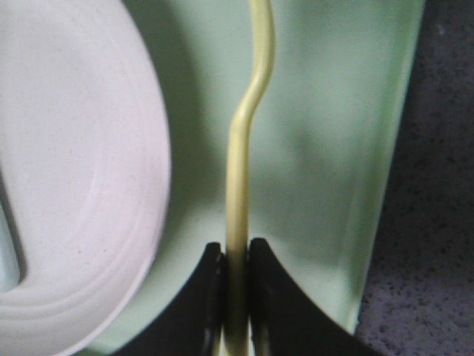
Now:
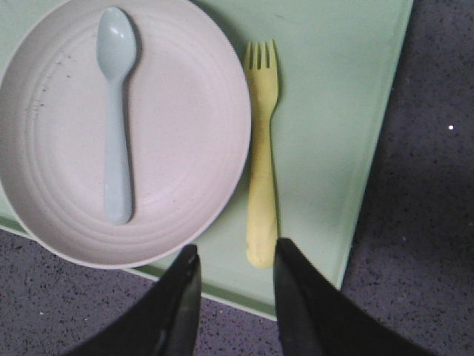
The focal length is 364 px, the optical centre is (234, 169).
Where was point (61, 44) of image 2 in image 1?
out of view
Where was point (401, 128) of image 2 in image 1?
[431, 114]
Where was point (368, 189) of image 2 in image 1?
[378, 217]
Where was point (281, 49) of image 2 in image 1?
out of view
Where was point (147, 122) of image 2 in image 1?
[18, 130]
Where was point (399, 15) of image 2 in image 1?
out of view
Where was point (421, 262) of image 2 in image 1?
[463, 325]
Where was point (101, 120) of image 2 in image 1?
out of view
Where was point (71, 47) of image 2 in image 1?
out of view
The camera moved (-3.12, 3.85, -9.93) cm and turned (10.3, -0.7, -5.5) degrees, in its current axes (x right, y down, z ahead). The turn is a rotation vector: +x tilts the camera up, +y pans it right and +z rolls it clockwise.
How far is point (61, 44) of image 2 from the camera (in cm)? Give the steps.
In image 1: out of view, so can't triangulate
Depth ≈ 28.3 cm
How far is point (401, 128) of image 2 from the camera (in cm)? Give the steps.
In image 1: (431, 114)
Lens distortion: small
With the camera's turn undone = (431, 114) rotated by (-10.3, 0.7, 5.5) degrees = (437, 199)
Shift in y = 199 - 128 = 71 px
Pixels from centre = 199 - 169 = 30 px
Depth = (focal length × move down - pixels from centre × move ahead) / shift = (364 × 3.85 - 30 × (-9.93)) / 71 = (1401.4 - (-297.9)) / 71 = 1699.3 / 71 = 23.9 cm
